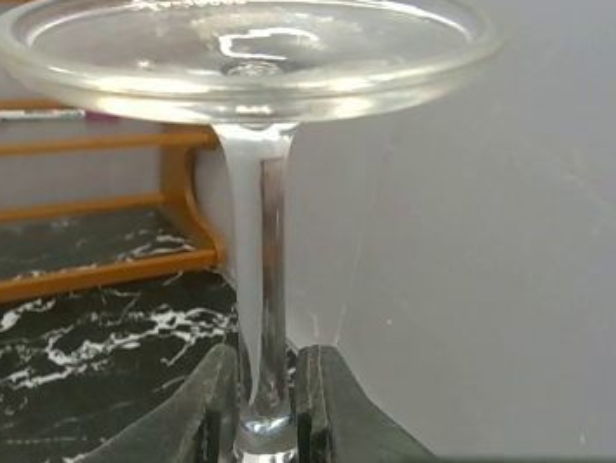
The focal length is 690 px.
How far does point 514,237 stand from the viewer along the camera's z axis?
0.475m

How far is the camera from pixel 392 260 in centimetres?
58.1

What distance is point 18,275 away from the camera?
73.8cm

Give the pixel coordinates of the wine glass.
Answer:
[260, 256]

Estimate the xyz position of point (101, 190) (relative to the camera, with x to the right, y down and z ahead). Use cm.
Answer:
(-26.1, -5.1, 87.4)

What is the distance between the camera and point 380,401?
0.618 meters

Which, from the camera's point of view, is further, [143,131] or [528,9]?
[143,131]

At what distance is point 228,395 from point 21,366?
1.881ft

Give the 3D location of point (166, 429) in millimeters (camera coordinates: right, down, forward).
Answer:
(-19, 27, 92)

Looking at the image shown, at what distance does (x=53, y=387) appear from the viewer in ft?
1.974

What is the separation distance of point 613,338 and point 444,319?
0.472ft

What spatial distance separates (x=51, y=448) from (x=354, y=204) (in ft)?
1.071

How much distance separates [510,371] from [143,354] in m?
0.349

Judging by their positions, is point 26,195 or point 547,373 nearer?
point 547,373

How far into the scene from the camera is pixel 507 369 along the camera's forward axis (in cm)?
49.3

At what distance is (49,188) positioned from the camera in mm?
836

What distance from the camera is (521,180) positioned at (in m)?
0.463

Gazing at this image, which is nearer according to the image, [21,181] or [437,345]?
[437,345]
